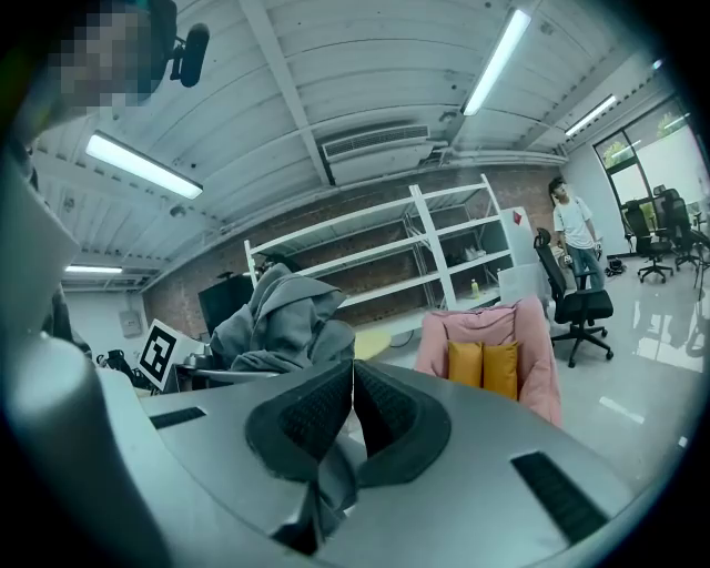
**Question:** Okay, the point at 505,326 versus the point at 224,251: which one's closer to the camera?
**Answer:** The point at 505,326

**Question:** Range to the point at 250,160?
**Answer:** 1.58 m

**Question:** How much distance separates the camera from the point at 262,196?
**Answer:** 2.32 m

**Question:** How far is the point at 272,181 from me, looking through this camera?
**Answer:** 2.09 m

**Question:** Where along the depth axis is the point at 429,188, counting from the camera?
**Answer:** 2.28 m

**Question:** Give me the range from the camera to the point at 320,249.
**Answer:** 2.38 m

